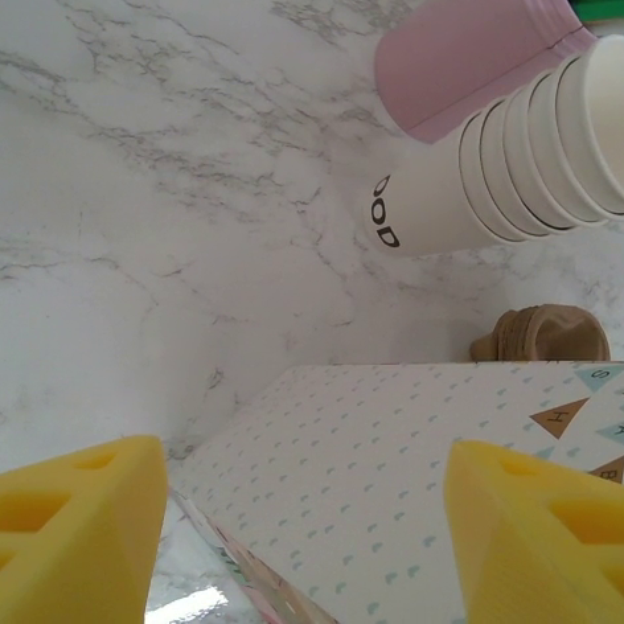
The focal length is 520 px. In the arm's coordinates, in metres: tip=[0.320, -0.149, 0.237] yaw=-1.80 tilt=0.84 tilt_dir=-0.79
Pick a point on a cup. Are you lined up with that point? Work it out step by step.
Cup: at (619, 115)
Going straight down, the gripper lands at: (103, 416)
Offset right in the image ≈ 0.189 m
Offset up in the image ≈ 0.145 m
Image right, in the arm's axes = (cos(yaw), sin(yaw)) = (cos(-1.80), sin(-1.80)) = (-0.227, -0.974)
Image up, in the arm's axes = (-sin(yaw), cos(yaw)) = (0.974, -0.227)
Move = offset right · image right + offset up · image up = 0.189 · (-0.227, -0.974) + 0.145 · (0.974, -0.227) = (0.098, -0.217) m
New position = tip + move = (0.320, -0.149) + (0.098, -0.217) = (0.418, -0.366) m
Length of the move = √(0.098² + (-0.217)²) = 0.238 m
Lined up (within 0.02 m)? 0.238 ≥ 0.02, so no
